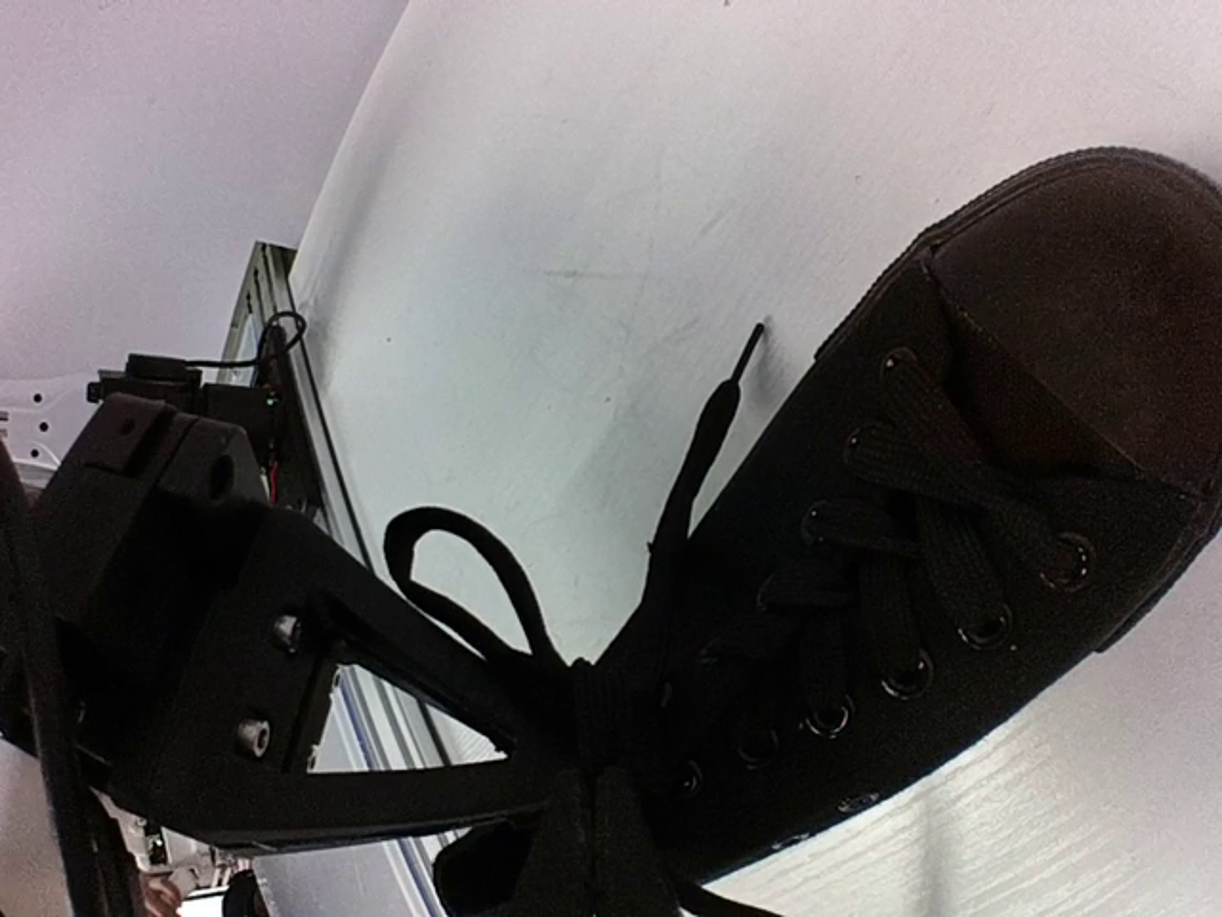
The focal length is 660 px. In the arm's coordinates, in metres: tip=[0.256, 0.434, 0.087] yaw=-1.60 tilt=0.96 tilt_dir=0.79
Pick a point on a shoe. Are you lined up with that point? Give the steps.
Shoe: pixel (1032, 325)
Spot straight below the gripper: (735, 740)
Error right in the image ≈ 0.057 m
Error up in the image ≈ 0.073 m
Image right, in the arm's axes = (cos(yaw), sin(yaw)) = (cos(-1.60), sin(-1.60)) = (-0.029, -1.000)
Image up, in the arm's axes = (-sin(yaw), cos(yaw)) = (1.000, -0.029)
Move = error right * image right + error up * image up = 0.057 * (-0.029, -1.000) + 0.073 * (1.000, -0.029) = (0.071, -0.059) m
Target = tip + move = (0.256, 0.434) + (0.071, -0.059) = (0.327, 0.375) m
Length of the move = sqrt(0.071^2 + (-0.059)^2) = 0.092 m
Lined up (within 0.02 m)? 0.092 >= 0.02, so no
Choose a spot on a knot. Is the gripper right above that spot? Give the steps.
Knot: pixel (600, 692)
Spot straight below the gripper: (735, 740)
Error right in the image ≈ -0.025 m
Error up in the image ≈ 0.008 m
Image right, in the arm's axes = (cos(yaw), sin(yaw)) = (cos(-1.60), sin(-1.60)) = (-0.029, -1.000)
Image up, in the arm's axes = (-sin(yaw), cos(yaw)) = (1.000, -0.029)
Move = error right * image right + error up * image up = -0.025 * (-0.029, -1.000) + 0.008 * (1.000, -0.029) = (0.009, 0.025) m
Target = tip + move = (0.256, 0.434) + (0.009, 0.025) = (0.265, 0.459) m
Length of the move = sqrt(0.009^2 + 0.025^2) = 0.027 m
Lined up (within 0.02 m)? 0.027 >= 0.02, so no
